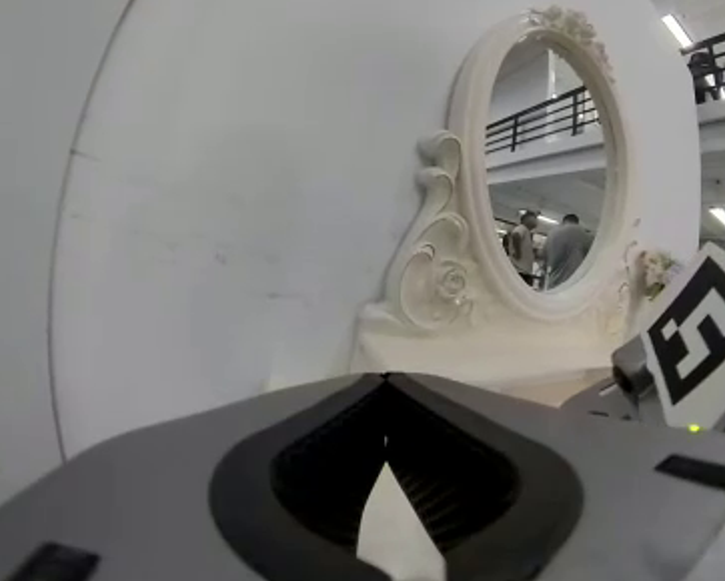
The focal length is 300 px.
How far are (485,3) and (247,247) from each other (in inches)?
26.73

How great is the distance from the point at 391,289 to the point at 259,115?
1.098 ft

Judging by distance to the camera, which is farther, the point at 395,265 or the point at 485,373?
the point at 395,265

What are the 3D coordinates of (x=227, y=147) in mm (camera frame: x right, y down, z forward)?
(-201, -199, 387)

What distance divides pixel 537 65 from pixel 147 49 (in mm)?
771

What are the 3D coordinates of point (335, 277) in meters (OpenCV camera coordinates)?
(-0.042, -0.019, 0.471)

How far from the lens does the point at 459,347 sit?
20.07 inches

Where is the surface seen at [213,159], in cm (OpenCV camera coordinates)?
(-22.0, -18.0, 38.6)

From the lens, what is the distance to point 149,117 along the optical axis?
0.34m

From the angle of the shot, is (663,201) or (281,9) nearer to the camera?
(281,9)

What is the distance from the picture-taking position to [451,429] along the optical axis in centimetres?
7.8

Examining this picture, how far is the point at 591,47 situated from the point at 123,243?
1026 millimetres

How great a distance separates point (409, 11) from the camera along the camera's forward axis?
1.291 feet

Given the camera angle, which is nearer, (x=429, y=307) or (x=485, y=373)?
(x=485, y=373)

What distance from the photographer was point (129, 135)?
1.127 ft

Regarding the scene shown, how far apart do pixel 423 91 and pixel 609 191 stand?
0.57 m

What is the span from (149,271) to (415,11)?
631 mm

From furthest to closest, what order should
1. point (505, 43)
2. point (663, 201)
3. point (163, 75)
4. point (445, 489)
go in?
1. point (663, 201)
2. point (505, 43)
3. point (163, 75)
4. point (445, 489)

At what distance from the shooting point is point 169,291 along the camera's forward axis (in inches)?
16.15

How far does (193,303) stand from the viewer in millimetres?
423

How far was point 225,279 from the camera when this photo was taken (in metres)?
0.43

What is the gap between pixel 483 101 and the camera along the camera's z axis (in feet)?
1.36

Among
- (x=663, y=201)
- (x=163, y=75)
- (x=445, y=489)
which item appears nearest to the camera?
(x=445, y=489)
